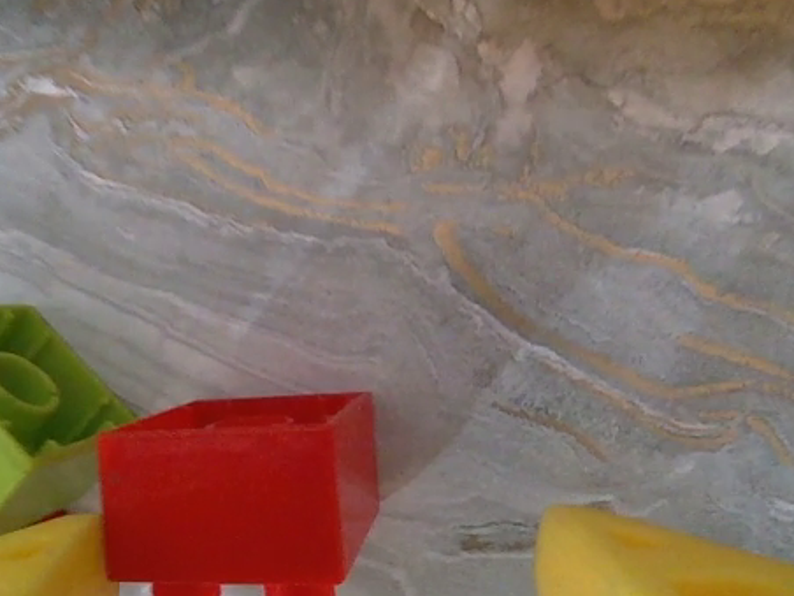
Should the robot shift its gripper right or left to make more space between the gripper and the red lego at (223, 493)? right
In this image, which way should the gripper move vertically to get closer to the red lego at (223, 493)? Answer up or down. up
